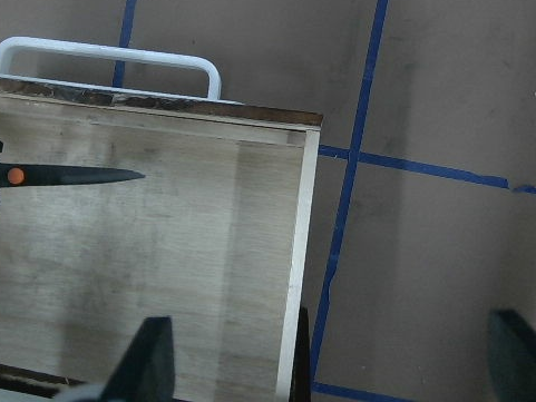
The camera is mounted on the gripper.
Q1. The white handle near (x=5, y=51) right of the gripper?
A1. No

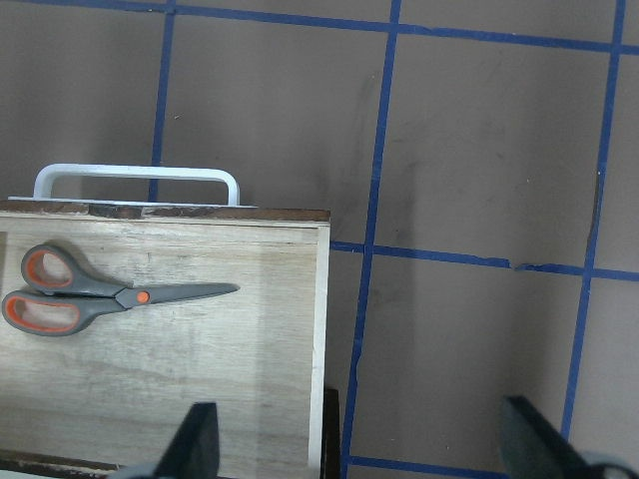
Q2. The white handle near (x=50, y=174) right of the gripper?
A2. No

